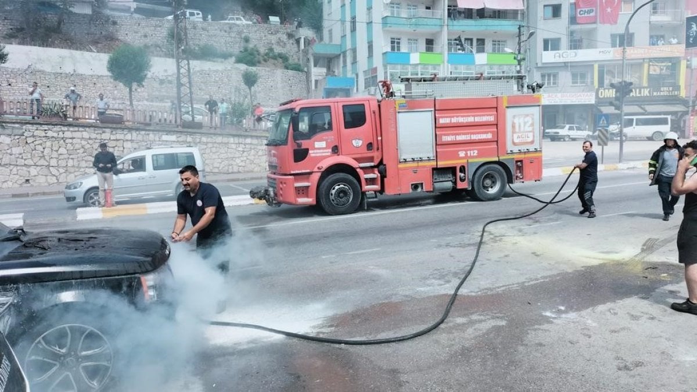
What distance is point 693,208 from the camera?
511 cm

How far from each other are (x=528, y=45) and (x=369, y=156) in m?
47.1

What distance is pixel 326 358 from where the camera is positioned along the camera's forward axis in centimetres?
443

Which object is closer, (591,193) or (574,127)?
(591,193)

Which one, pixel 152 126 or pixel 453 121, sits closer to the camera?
pixel 453 121

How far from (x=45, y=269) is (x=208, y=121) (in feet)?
73.9

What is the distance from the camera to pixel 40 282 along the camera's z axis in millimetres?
3520

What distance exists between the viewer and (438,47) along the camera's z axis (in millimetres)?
45750

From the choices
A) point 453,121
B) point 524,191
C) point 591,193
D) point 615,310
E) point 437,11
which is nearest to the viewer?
point 615,310

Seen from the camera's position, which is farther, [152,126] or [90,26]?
[90,26]

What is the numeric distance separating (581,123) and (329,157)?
45698 millimetres

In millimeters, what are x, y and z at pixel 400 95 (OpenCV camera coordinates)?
(1168, -2258, 12039)

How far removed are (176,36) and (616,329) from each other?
25.1 metres

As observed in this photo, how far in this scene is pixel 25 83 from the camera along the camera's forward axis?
38.3m

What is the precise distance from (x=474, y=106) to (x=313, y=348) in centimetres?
904

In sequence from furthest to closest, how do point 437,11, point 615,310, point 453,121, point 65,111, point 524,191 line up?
point 437,11 > point 65,111 > point 524,191 > point 453,121 > point 615,310

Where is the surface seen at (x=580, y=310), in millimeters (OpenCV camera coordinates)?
(2331, 1155, 5383)

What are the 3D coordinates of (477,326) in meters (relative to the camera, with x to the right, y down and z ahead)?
(1.22, 1.23, 5.05)

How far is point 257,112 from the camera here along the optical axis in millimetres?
27094

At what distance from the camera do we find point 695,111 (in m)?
47.3

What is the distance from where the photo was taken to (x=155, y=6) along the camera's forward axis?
182ft

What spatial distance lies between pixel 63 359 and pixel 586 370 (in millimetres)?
3764

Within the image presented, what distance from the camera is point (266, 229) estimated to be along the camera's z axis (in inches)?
406
